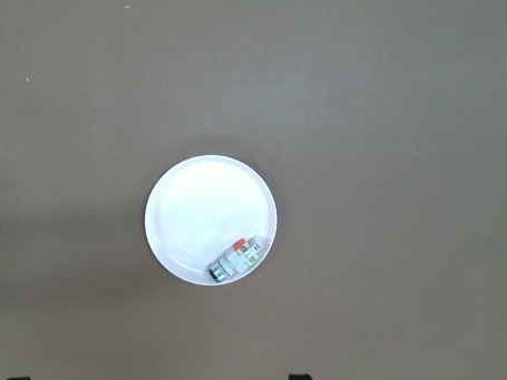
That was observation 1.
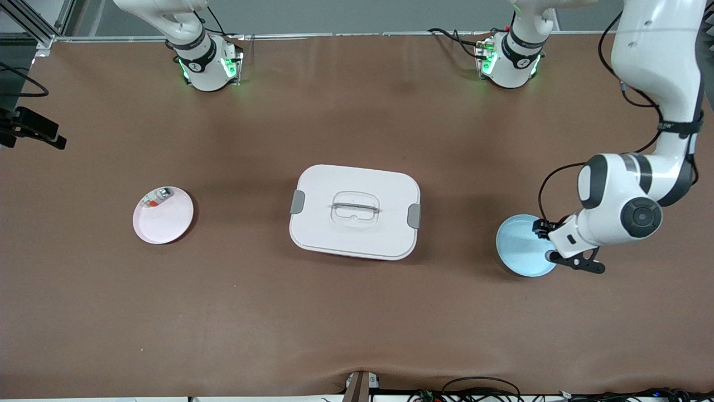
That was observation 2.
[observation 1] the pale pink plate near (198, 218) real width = 7.4 inches.
